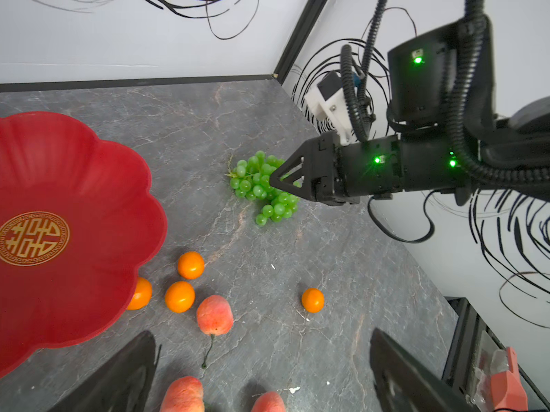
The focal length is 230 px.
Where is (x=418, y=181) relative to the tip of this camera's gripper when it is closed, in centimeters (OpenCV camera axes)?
(14.0, -7.3, 13.1)

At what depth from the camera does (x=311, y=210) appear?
46.7cm

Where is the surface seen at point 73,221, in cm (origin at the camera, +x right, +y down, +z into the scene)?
(-23.8, 1.7, 26.0)

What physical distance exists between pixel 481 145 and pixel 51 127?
42.1cm

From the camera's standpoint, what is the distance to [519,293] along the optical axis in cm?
49.8

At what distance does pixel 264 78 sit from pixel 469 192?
22.68 inches

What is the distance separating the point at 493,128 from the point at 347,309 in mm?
307

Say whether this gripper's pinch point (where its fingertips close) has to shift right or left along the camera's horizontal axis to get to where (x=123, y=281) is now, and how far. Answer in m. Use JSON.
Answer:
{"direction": "left", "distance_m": 0.150}

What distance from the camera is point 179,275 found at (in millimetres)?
293

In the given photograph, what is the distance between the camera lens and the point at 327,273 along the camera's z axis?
1.347ft

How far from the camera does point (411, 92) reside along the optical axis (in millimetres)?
204

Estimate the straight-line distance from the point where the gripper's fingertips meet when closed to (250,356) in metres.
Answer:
0.235

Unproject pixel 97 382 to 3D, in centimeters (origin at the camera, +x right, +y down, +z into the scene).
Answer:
(-5.1, 4.8, 6.3)

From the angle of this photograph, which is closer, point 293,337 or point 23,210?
point 23,210

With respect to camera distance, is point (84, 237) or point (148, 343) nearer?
point (148, 343)

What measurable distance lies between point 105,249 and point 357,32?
633mm

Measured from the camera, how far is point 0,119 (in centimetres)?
23.2

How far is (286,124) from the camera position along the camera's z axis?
56.7 centimetres

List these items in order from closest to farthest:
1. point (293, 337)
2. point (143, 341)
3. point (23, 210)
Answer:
point (143, 341) → point (23, 210) → point (293, 337)

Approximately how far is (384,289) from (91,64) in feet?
2.119

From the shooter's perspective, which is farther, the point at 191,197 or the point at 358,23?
the point at 358,23

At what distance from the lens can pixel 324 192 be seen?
239 mm

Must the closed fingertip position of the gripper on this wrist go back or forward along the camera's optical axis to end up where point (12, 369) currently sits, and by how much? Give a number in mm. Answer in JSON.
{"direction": "forward", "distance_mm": 67}

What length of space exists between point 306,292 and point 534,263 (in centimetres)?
46.6

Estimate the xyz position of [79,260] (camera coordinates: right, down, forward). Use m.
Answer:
(-0.218, 0.057, 0.246)

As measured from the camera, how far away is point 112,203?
28.0 centimetres

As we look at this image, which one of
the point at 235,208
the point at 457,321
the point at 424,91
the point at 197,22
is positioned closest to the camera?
the point at 424,91
